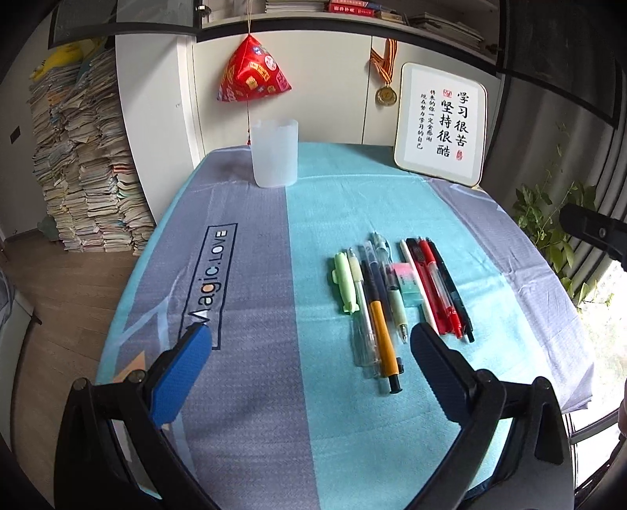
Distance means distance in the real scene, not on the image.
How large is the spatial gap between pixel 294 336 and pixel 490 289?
216mm

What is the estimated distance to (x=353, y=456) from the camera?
11.5cm

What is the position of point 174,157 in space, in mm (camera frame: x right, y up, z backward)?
(-440, 310, -615)

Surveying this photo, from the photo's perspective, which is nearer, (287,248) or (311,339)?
(311,339)

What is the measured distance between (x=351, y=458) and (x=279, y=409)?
60 millimetres

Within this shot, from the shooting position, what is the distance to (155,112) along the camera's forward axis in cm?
49.9

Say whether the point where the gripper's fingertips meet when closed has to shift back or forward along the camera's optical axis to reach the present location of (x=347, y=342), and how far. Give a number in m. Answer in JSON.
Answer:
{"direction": "forward", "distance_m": 0.048}

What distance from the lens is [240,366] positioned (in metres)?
0.160

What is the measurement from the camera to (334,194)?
337 millimetres

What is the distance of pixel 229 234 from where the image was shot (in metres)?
0.265

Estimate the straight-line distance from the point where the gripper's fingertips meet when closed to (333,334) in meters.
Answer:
0.061

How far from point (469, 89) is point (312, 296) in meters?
0.508

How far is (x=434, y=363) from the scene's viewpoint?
8.2 cm

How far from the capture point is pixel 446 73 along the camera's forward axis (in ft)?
1.072

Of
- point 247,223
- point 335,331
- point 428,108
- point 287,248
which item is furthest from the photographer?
point 428,108

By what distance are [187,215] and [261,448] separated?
0.287 m

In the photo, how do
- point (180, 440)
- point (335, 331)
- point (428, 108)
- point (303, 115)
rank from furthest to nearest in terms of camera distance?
1. point (303, 115)
2. point (428, 108)
3. point (335, 331)
4. point (180, 440)

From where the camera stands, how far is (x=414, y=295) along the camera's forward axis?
0.202m

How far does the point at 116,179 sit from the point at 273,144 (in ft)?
2.916

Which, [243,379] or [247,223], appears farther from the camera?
[247,223]

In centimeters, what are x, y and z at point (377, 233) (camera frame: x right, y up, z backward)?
(7.0, 2.6, -26.6)

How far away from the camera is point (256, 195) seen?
1.082ft

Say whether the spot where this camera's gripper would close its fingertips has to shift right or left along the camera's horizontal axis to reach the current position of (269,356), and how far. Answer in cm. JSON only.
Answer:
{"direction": "left", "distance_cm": 3.4}

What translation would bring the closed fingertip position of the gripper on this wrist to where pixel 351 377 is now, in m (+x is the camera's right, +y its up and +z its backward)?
(0.027, -0.053, -0.028)

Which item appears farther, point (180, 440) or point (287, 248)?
point (287, 248)

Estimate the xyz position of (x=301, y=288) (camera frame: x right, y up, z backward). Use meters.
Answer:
(-0.012, -0.029, -0.215)

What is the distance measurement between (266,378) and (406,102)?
0.488m
